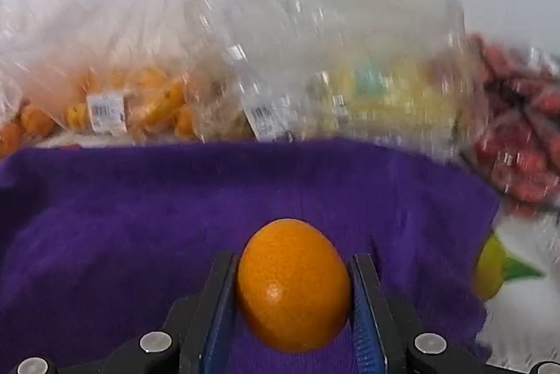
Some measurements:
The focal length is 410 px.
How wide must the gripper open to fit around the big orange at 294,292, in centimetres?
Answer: 3.0 centimetres
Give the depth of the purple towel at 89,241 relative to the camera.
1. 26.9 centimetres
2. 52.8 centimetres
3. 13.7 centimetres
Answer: 1
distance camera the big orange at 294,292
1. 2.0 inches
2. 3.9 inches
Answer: 2
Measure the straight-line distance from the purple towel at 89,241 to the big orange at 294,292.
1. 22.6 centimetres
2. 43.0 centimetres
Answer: 1
